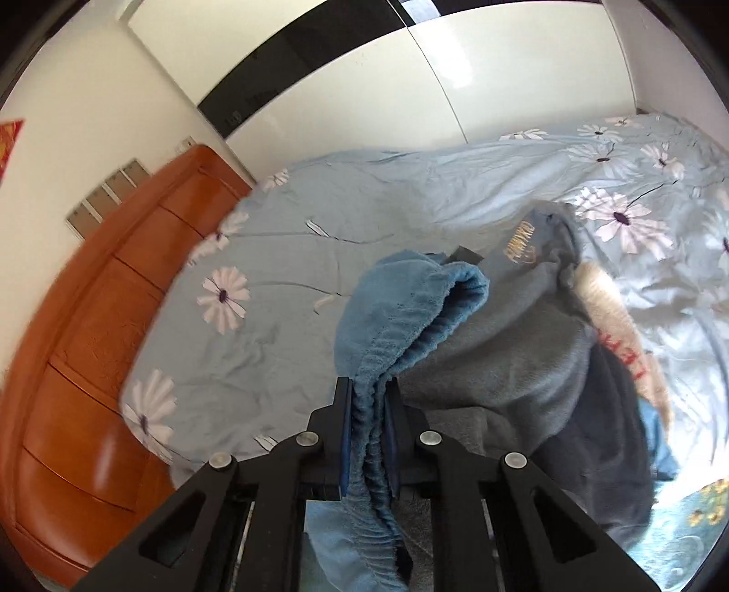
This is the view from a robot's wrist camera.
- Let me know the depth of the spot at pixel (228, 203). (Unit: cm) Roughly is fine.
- Around 97 centimetres.
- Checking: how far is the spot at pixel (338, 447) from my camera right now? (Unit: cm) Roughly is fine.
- Around 8 centimetres.
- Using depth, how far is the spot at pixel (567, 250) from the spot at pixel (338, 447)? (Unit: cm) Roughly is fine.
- Around 49 centimetres.
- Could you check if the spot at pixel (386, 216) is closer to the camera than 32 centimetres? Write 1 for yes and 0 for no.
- 0
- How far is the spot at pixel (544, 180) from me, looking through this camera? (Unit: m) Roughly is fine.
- Around 0.53 metres.
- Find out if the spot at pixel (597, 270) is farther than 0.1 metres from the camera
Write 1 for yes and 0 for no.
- 1
